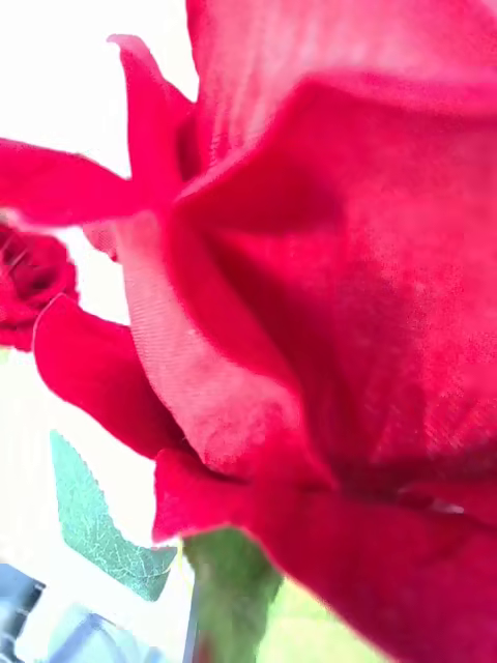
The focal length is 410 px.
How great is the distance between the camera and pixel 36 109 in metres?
0.250

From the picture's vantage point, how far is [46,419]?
33.5 cm

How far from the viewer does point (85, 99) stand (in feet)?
0.782

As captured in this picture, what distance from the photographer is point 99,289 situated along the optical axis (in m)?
0.276

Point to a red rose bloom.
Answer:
[332,311]

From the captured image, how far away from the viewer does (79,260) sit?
274 millimetres

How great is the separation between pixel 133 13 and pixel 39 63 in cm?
6.9

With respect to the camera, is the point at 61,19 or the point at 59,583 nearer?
the point at 61,19

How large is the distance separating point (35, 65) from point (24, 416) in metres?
0.261

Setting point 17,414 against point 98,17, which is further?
point 17,414

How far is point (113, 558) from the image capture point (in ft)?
1.189

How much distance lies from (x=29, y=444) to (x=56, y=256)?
0.181 metres

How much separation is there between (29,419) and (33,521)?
119 millimetres

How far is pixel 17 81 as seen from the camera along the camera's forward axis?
0.249 metres

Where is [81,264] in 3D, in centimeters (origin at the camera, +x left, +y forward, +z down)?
(11.0, 27.5, -4.6)

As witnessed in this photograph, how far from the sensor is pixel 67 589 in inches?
15.87

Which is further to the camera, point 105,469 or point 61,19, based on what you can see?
point 105,469

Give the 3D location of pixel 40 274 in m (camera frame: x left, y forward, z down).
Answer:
(0.134, 0.268, -0.039)
